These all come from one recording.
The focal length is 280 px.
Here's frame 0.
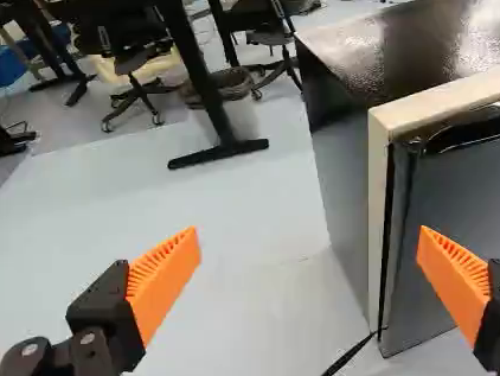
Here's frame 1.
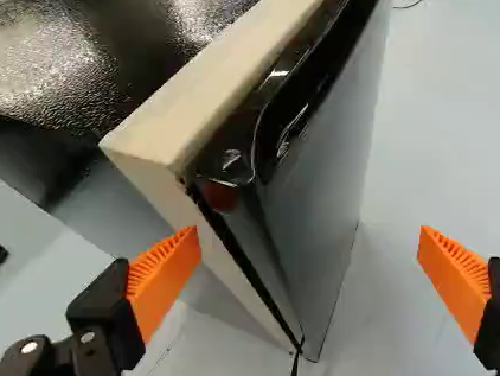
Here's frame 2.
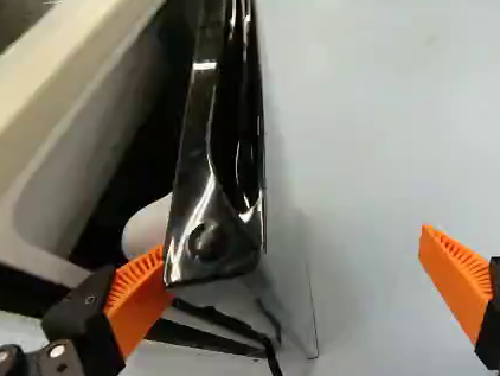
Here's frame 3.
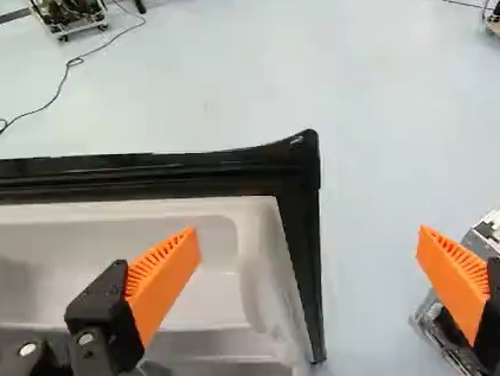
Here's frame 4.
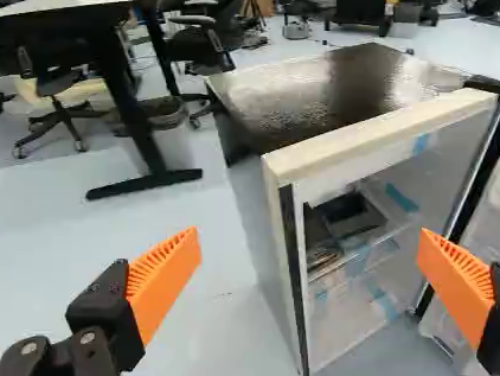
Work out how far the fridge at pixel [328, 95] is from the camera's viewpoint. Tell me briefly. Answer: That's 48.4 centimetres.
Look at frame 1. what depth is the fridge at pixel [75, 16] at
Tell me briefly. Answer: The depth is 29.4 centimetres.
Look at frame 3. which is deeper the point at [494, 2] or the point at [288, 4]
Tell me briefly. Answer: It's the point at [288, 4].
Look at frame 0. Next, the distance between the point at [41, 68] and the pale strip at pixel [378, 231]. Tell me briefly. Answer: I get 436.4 centimetres.
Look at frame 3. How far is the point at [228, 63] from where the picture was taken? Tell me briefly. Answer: Depth: 200.9 centimetres.
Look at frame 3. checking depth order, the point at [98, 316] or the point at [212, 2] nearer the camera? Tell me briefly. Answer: The point at [98, 316] is nearer.
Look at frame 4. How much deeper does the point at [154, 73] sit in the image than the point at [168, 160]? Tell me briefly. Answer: Roughly 146.6 centimetres.
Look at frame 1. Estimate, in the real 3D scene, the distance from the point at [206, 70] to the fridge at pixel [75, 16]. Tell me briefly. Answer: Straight line: 18.5 centimetres.
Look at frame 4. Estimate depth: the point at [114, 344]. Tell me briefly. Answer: I'd estimate 12.5 centimetres.
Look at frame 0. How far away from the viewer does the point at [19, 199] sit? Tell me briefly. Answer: Roughly 190.4 centimetres from the viewpoint.
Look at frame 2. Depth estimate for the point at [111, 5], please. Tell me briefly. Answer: The camera is 21.3 centimetres from the point at [111, 5].
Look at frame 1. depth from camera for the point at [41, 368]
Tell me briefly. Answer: 11.7 centimetres, roughly.
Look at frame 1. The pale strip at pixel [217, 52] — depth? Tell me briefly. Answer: 20.8 centimetres.
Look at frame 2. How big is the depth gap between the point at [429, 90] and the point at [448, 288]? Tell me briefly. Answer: 101.2 centimetres behind.
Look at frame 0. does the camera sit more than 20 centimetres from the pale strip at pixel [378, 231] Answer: Yes
